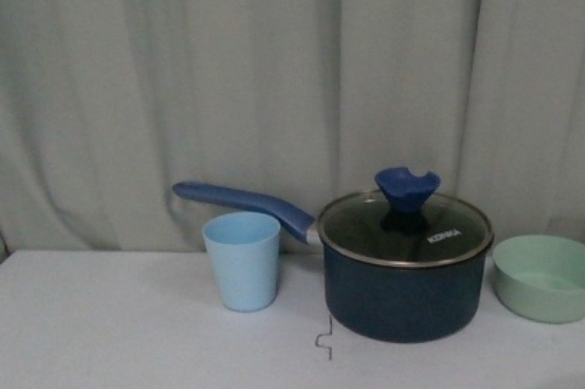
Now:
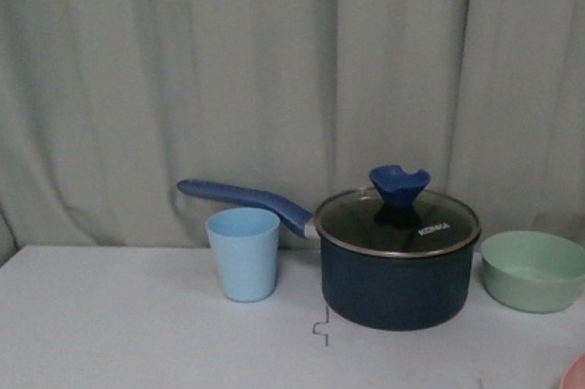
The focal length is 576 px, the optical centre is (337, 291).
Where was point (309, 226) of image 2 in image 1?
[312, 231]
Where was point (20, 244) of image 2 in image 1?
[11, 249]
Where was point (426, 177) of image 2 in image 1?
[435, 180]
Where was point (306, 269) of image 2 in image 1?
[309, 275]
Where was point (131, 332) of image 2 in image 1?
[124, 344]
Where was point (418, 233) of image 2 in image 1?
[427, 240]
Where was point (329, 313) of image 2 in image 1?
[333, 324]
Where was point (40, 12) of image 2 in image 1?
[25, 5]
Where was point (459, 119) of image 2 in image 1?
[470, 118]
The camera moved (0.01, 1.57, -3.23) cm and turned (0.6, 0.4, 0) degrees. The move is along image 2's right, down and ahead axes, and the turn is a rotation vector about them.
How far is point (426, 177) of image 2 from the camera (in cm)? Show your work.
Same point in image 1: (435, 180)
Lens distortion: small
Corrected for the turn = (435, 180) rotated by (-0.6, -0.4, 0) degrees = (431, 186)
Shift in y = 186 − 177 = 9 px, too small to triangulate
Depth by eye ≈ 56.2 cm
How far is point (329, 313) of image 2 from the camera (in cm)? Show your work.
Same point in image 1: (333, 324)
Lens distortion: small
Corrected for the turn = (333, 324) rotated by (-0.6, -0.4, 0) degrees = (329, 330)
Shift in y = 330 − 313 = 17 px
Pixels from centre = 330 − 291 = 39 px
Depth = (focal length × move down − pixels from centre × move ahead) / shift = (576 × 1.57 − 39 × (-3.23)) / 17 = (904.32 − (-125.97)) / 17 = 1030.29 / 17 = 60.6 cm
